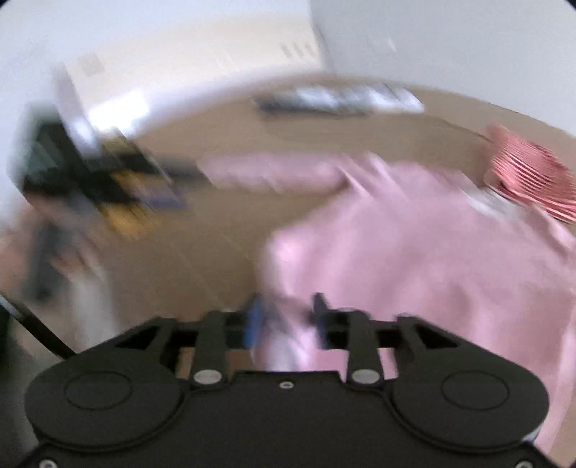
- From this vantage point, how far off is the sweater at 414,259 in millimetres?
- 256mm
- From this vantage point, how far off is the spot at pixel 111,183 in millimetres?
- 172mm
- From this vantage point, how far off is the spot at pixel 328,96 in millimetres?
- 945mm
